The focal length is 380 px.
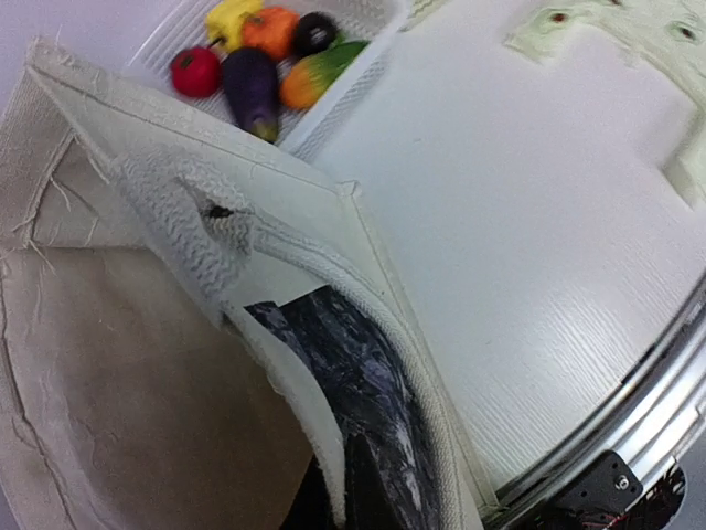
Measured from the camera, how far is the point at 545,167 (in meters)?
0.348

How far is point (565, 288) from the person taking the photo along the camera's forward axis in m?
0.324

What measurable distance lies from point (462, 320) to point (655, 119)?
1.102 ft

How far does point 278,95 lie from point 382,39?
146 mm

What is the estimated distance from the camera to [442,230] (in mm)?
370

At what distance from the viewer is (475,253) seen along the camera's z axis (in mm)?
356

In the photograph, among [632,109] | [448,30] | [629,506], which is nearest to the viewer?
[629,506]

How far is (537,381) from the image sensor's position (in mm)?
317

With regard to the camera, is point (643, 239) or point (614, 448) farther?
point (643, 239)

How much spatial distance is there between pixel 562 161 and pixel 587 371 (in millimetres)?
216

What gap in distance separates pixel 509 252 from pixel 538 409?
15.8cm

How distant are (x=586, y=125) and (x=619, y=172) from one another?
0.064m

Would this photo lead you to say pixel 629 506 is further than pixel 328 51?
No

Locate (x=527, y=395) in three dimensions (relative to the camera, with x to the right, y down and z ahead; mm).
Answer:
(179, 132, 317)

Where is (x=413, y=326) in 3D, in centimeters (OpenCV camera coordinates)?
(7.0, 6.6, 36.2)

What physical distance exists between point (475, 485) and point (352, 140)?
395 mm

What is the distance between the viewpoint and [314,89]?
38.6 centimetres

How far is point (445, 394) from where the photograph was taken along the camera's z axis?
341 mm

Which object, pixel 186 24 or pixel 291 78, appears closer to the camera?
pixel 291 78

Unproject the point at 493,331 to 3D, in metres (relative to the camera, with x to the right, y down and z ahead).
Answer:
(0.146, 0.070, 0.339)

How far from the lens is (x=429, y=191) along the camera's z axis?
380mm

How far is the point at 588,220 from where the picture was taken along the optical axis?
1.070 ft

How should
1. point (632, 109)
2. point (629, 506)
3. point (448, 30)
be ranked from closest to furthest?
point (629, 506) → point (632, 109) → point (448, 30)
